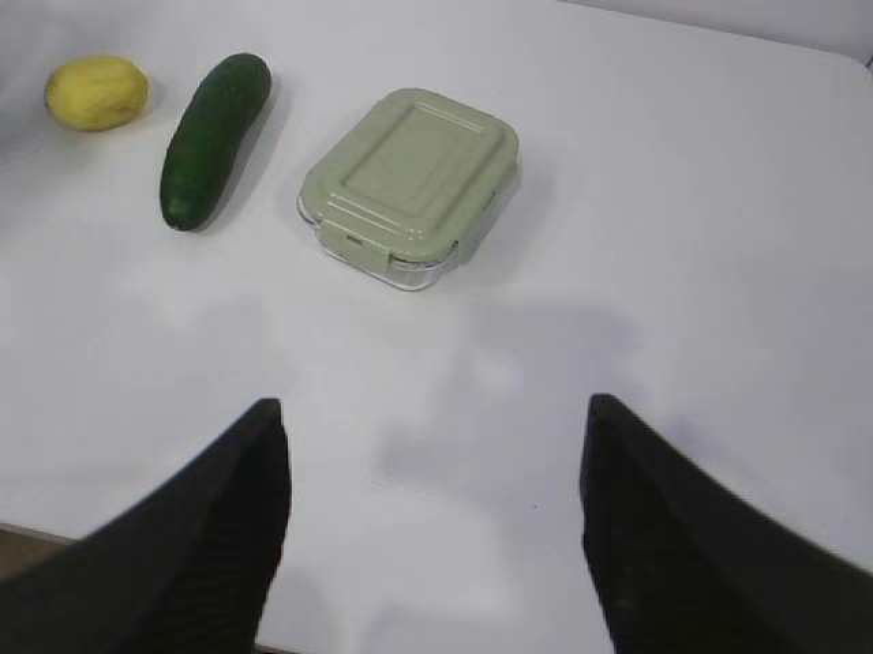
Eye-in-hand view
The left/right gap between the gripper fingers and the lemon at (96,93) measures 217 mm left.
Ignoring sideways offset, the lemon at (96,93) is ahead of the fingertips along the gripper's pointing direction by 373 mm.
